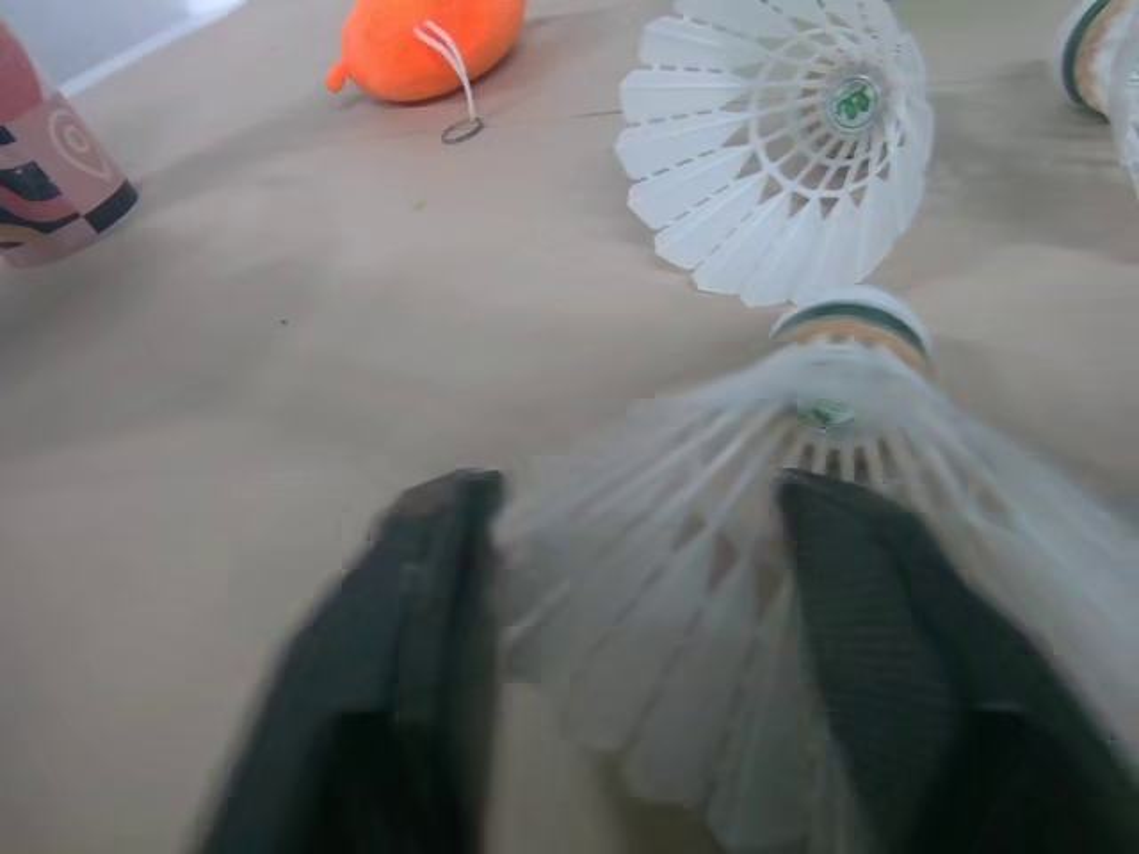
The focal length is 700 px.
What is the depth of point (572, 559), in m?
0.11
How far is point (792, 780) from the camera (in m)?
0.08
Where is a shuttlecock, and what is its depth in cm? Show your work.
Position in the image: (773, 150)
Endpoints: (618, 153), (929, 153)
Size in pixels = 929 - 618 = 311 px
Physical size ≈ 7.2 cm
Distance from the camera = focal length * physical size / size in pixels = 700 * 7.2 / 311 = 16.2 cm
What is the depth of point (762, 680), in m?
0.09
